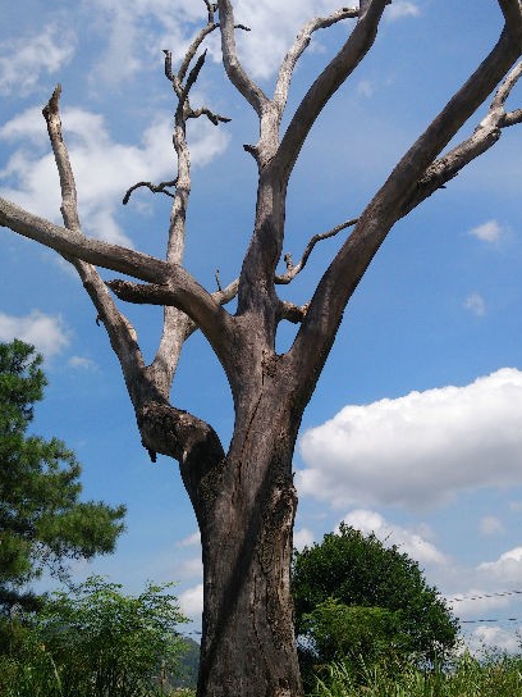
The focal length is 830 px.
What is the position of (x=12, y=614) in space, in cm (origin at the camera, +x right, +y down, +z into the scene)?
(-453, 482, 1523)

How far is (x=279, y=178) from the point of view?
6.84 m

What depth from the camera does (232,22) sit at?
25.2 feet

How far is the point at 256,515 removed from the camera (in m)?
5.36

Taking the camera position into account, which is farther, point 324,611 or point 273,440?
point 324,611

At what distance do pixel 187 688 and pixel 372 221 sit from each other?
251 inches

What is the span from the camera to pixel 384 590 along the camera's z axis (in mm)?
17253

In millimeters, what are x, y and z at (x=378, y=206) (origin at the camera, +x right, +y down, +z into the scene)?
(843, -1020, 5919)

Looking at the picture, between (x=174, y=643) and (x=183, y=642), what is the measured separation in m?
0.28

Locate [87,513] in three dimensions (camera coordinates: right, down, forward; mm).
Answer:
(-3315, 3131, 15907)

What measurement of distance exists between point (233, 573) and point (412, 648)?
36.7ft

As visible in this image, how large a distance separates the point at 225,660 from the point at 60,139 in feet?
17.6

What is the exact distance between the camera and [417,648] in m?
15.6

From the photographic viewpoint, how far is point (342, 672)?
867cm

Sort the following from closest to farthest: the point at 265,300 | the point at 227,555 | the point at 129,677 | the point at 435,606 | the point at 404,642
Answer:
the point at 227,555 < the point at 265,300 < the point at 129,677 < the point at 404,642 < the point at 435,606

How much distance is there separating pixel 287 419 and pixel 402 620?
40.5 ft

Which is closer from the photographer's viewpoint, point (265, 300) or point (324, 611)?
point (265, 300)

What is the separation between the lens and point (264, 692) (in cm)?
495

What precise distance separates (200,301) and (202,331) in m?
0.30

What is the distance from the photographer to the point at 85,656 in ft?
26.2

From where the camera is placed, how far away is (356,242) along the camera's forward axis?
5.90 metres

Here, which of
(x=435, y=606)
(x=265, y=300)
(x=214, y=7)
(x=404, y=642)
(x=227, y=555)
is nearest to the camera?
(x=227, y=555)
